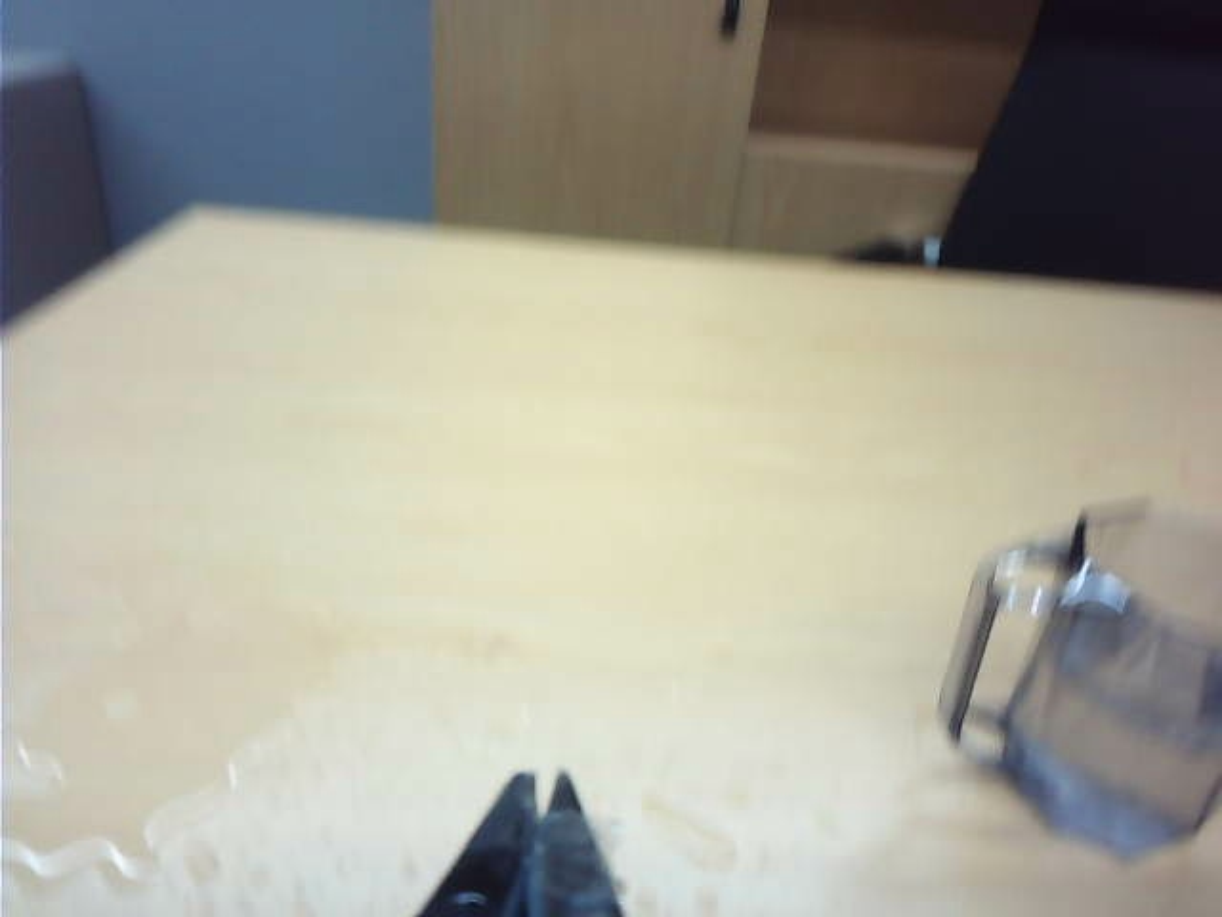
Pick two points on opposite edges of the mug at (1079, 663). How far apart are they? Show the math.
Physical size ≈ 11.2 cm
Edges: (1079, 514), (1079, 837)
Size in the image = 837 - 514 = 323 px
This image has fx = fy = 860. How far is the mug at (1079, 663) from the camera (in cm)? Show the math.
Distance from the camera = focal length * physical size / size in the image = 860 * 11.2 / 323 = 29.8 cm
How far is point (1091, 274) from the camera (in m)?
1.44
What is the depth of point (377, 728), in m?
0.32
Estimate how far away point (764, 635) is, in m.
0.39
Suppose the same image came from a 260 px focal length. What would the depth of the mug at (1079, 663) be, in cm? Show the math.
Distance from the camera = focal length * physical size / size in the image = 260 * 11.2 / 323 = 9.0 cm
